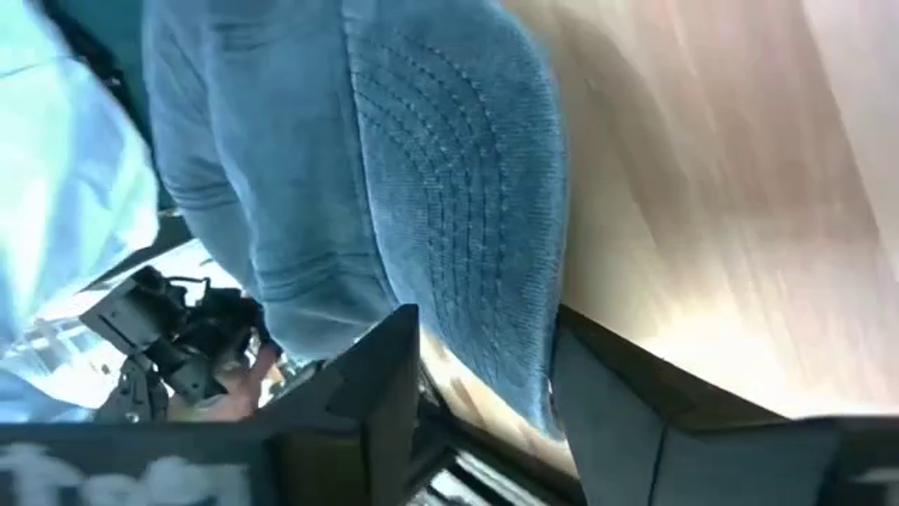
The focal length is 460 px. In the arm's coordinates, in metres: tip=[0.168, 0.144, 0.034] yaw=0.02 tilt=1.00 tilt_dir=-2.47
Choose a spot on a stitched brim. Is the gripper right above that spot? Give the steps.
Stitched brim: pixel (471, 211)
Where the gripper would land: (505, 319)
Error right in the image ≈ -0.022 m
Error up in the image ≈ 0.015 m
Image right, in the arm's axes = (cos(yaw), sin(yaw)) = (cos(0.02), sin(0.02)) = (1.000, 0.020)
Image up, in the arm's axes = (-sin(yaw), cos(yaw)) = (-0.020, 1.000)
Move = error right × image right + error up × image up = -0.022 × (1.000, 0.020) + 0.015 × (-0.020, 1.000) = (-0.022, 0.015) m
New position = tip + move = (0.168, 0.144) + (-0.022, 0.015) = (0.146, 0.159) m
Length of the move = √((-0.022)² + 0.015²) = 0.027 m
Lined up (within 0.02 m)? 0.027 ≥ 0.02, so no
